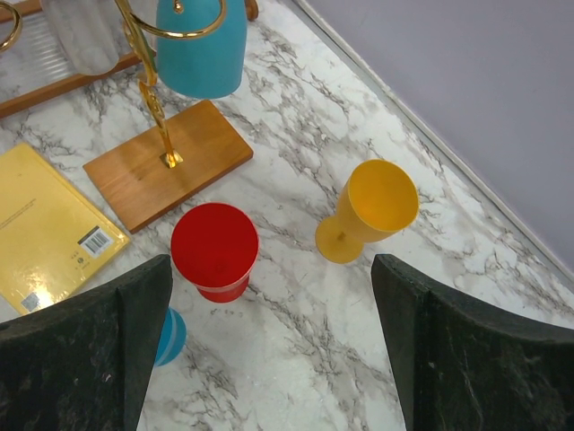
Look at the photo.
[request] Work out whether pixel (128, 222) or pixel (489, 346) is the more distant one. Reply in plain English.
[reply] Pixel (128, 222) is deeper.
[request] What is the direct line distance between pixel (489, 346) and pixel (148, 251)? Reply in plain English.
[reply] The distance is about 47.5 cm.
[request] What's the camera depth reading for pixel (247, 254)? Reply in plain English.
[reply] The camera is 34.0 cm from pixel (247, 254).
